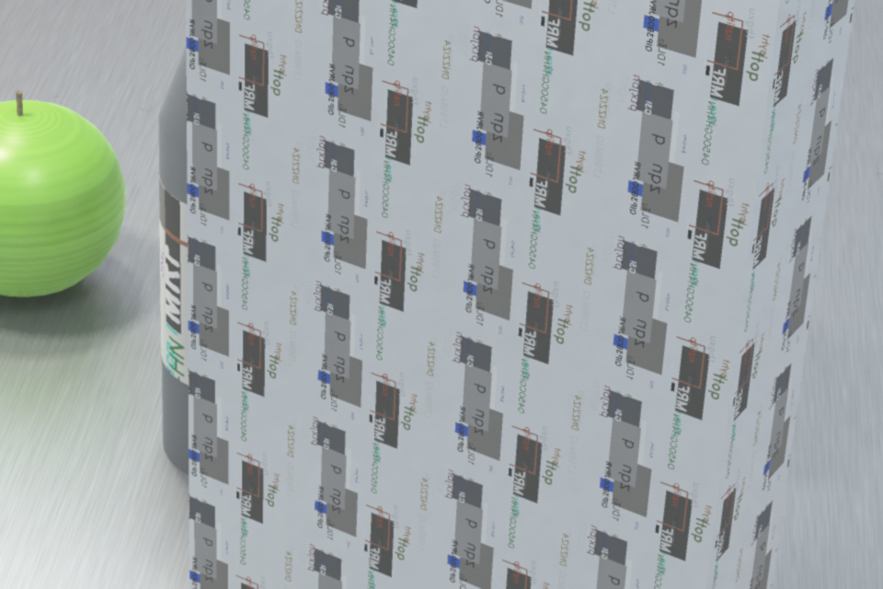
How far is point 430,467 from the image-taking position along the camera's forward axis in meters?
0.815

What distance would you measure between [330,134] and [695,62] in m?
0.130

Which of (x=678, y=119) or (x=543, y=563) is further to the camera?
(x=543, y=563)

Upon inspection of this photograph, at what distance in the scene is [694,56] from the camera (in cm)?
69.7

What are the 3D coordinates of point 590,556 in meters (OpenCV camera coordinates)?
(0.045, 0.080, 0.795)

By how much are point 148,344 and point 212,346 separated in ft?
0.648

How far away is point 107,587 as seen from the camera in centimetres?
90.2

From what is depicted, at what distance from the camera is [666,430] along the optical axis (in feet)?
2.487

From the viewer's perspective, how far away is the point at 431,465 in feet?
2.671

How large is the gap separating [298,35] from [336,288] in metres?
0.083

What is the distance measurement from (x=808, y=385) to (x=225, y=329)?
0.960ft

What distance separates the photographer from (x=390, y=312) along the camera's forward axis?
0.796m

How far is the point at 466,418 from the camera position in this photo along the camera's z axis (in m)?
0.798

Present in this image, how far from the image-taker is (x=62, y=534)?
92.7 centimetres

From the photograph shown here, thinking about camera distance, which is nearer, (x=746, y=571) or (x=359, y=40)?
(x=359, y=40)

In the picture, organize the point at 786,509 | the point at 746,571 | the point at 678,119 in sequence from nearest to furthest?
the point at 678,119 → the point at 746,571 → the point at 786,509

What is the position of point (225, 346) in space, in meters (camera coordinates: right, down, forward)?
(-0.070, 0.017, 0.840)

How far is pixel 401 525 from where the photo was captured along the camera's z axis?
83.3 cm

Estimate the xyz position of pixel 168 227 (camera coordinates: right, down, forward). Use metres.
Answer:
(-0.096, -0.024, 0.915)

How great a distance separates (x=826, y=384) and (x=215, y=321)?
0.301 metres

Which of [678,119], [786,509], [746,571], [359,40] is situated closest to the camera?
[678,119]

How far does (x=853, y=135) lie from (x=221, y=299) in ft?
1.554

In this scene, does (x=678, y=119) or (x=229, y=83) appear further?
(x=229, y=83)
